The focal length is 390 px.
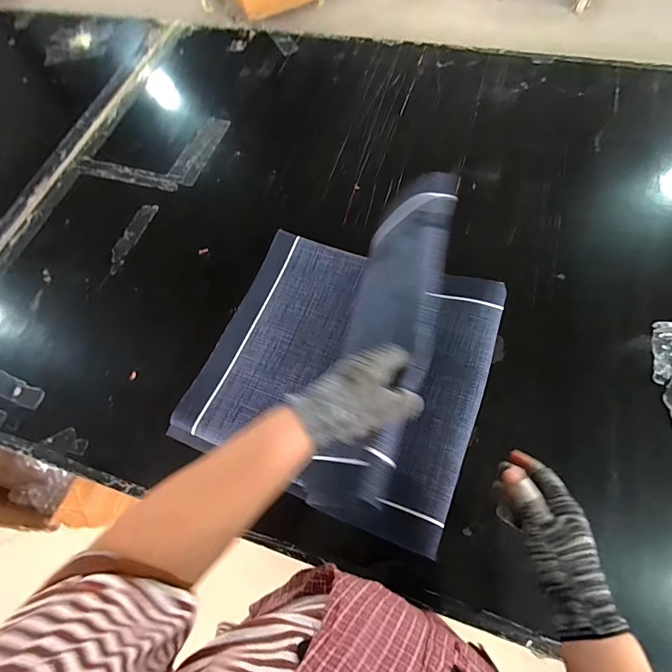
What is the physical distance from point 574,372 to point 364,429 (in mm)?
419

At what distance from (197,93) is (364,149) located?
0.45 meters

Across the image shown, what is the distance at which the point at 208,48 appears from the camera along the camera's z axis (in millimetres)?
998

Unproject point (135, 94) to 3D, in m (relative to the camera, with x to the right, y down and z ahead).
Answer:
(-0.489, -0.589, 0.958)

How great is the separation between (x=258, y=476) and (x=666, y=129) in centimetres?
99.8

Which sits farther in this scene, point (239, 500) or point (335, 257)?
point (335, 257)

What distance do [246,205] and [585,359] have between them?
2.222 ft

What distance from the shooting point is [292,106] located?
0.89m

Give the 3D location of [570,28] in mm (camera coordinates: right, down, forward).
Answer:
(1144, -1504, 1917)

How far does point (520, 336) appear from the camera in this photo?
2.129 ft

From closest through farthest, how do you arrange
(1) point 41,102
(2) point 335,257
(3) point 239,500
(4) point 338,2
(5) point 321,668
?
1. (5) point 321,668
2. (3) point 239,500
3. (2) point 335,257
4. (1) point 41,102
5. (4) point 338,2

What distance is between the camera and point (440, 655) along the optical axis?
0.27 m

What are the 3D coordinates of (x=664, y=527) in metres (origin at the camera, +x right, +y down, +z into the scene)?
(0.440, 0.257, 0.526)

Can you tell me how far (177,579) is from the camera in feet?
1.08

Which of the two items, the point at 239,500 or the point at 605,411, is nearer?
the point at 239,500

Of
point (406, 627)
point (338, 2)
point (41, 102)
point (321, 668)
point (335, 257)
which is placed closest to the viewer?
point (321, 668)

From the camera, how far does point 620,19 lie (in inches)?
70.83

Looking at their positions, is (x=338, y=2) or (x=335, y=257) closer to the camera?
(x=335, y=257)

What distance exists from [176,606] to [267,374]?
0.38 meters

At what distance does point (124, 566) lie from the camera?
0.30m

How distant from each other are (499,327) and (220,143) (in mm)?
716

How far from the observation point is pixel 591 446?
572 mm

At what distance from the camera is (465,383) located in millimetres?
603
